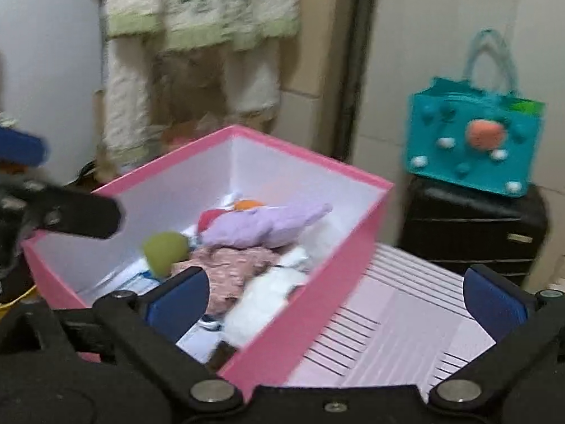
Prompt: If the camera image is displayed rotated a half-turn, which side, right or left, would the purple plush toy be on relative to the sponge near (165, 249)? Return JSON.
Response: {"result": "left"}

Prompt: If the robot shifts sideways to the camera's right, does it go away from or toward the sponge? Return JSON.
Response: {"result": "away from"}

